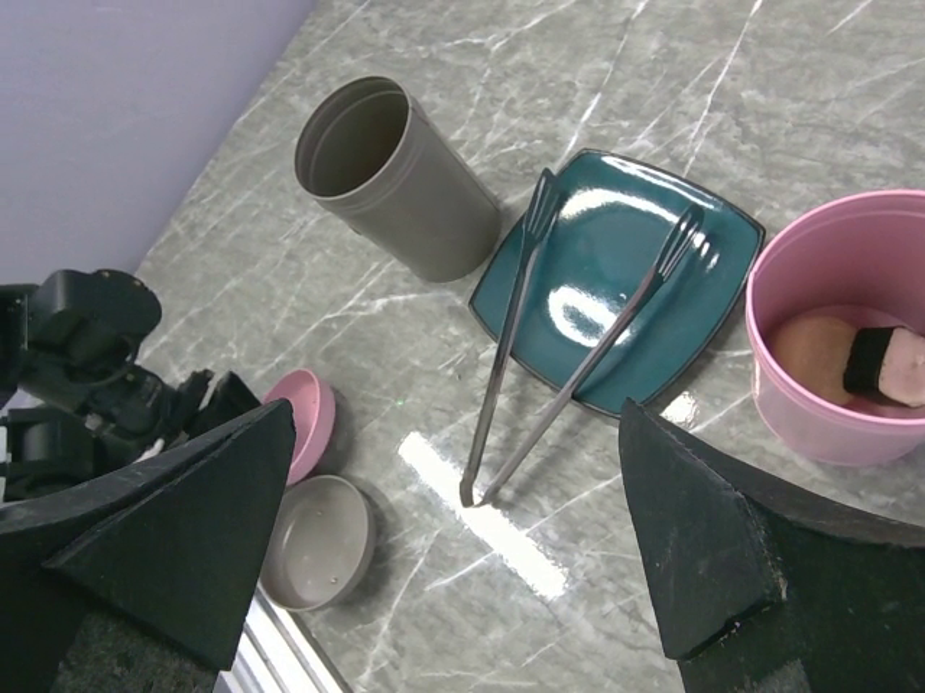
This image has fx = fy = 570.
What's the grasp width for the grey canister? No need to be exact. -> 10 cm or so.
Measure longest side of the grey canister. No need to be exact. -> I make the grey canister about 18 cm.
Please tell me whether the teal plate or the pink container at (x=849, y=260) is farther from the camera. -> The farther one is the teal plate.
